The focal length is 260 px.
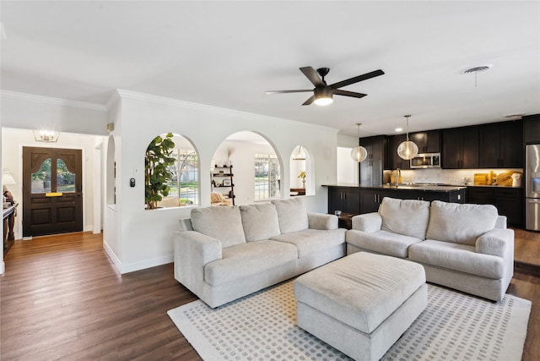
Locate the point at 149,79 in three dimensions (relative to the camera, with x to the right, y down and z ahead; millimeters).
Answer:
(-1460, -1230, 3211)

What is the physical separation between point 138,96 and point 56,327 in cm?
286

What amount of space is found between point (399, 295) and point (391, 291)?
10 centimetres

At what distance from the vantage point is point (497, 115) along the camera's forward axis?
559cm

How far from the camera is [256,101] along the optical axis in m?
4.21

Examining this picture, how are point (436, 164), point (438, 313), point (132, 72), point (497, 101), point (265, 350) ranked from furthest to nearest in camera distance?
point (436, 164)
point (497, 101)
point (132, 72)
point (438, 313)
point (265, 350)

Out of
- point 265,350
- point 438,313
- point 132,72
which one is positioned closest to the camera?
point 265,350

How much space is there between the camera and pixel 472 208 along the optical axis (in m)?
3.45

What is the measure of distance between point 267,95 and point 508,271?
3.61m

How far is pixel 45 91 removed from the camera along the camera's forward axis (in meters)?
3.57

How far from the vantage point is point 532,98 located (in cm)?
423

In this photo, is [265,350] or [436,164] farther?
[436,164]

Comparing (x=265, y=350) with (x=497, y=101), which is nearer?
(x=265, y=350)

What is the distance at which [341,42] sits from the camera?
237cm

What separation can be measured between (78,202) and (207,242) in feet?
17.4

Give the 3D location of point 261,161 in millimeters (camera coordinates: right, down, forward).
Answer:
(-311, -719, 10242)

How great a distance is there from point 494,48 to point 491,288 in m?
2.37

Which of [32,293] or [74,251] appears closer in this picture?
[32,293]

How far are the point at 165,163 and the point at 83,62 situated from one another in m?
1.87

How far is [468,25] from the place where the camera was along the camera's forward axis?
6.97 feet

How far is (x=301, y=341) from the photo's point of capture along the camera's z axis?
212cm

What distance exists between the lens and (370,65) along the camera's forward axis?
9.47 feet

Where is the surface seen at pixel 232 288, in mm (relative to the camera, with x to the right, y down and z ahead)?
(-387, 1112, 2723)
